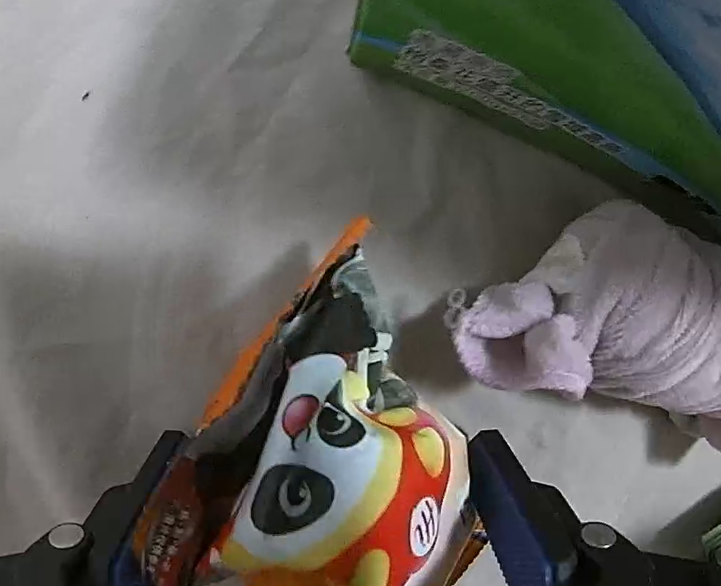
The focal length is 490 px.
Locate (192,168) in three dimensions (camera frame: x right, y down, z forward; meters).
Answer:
(-0.098, -0.074, 0.271)

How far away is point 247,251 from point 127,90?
13.1 centimetres

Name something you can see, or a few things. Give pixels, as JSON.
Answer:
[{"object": "orange panda snack bag", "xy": [325, 483]}]

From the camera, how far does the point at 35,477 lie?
0.266 metres

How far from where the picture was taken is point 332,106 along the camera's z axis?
10.91 inches

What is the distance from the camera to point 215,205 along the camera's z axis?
274 millimetres

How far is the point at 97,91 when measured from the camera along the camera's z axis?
0.259 metres

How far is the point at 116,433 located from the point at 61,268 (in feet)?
0.362

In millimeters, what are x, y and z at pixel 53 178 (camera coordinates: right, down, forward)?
(-193, -73, 260)

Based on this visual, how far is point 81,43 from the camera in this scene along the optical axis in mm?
255

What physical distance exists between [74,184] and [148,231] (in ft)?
0.198

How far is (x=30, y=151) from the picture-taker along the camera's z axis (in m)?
0.256

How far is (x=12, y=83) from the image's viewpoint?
249 mm

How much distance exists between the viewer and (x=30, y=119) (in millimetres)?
254

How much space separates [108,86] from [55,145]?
0.051m
